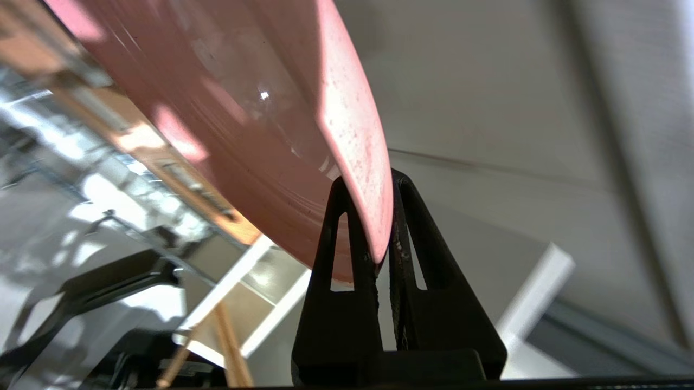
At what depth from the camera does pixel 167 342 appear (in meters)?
0.672

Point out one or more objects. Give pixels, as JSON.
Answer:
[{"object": "pale-pink plate", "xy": [244, 124]}]

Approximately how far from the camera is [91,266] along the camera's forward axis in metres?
0.801
